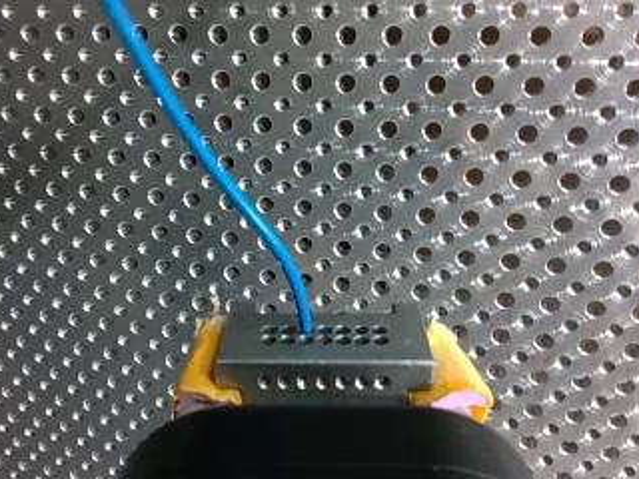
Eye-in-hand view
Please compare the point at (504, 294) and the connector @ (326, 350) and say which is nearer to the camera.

The connector @ (326, 350)

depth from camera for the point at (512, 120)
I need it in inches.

Approx. 10.3 inches

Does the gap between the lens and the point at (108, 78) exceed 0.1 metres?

Yes

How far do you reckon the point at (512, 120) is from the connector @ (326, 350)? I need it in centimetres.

Approx. 18.4 centimetres

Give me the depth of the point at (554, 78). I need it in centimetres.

Approx. 25.4 centimetres

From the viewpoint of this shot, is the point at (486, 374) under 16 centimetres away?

No

